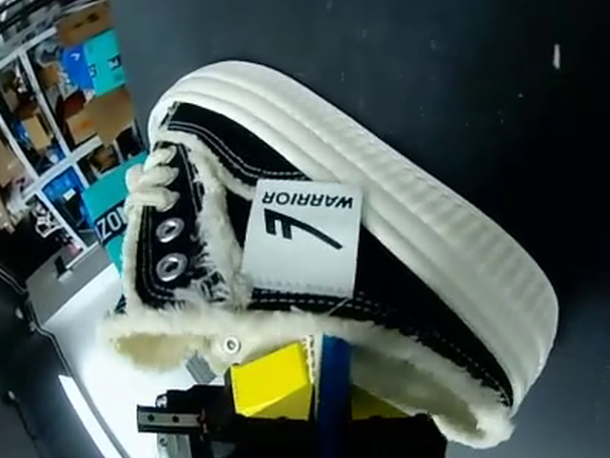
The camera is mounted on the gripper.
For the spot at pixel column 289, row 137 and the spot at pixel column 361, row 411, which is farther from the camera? the spot at pixel column 289, row 137
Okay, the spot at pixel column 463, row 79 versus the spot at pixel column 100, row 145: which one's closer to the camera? the spot at pixel column 463, row 79
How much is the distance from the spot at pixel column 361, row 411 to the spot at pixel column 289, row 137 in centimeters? 9.9 cm
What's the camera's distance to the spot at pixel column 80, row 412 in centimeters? 235.1 cm
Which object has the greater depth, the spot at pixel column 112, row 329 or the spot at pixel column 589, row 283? the spot at pixel column 112, row 329
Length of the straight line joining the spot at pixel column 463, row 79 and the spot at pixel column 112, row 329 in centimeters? 13.9 cm
